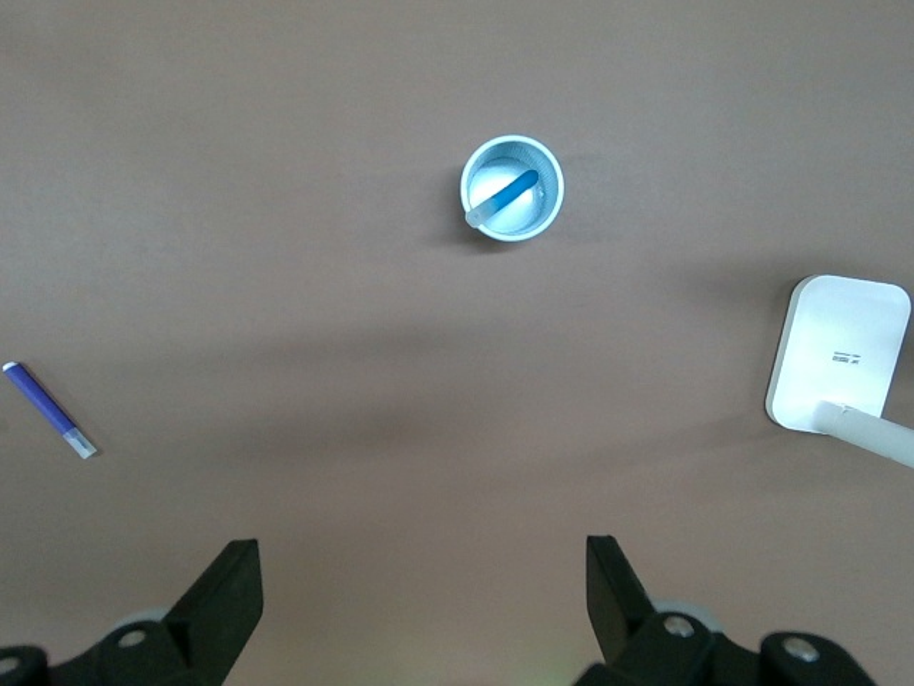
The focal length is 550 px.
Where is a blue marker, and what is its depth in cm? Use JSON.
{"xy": [14, 370], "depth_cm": 60.1}
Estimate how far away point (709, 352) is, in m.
0.597
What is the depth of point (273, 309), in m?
0.596
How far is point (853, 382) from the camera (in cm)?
58.4
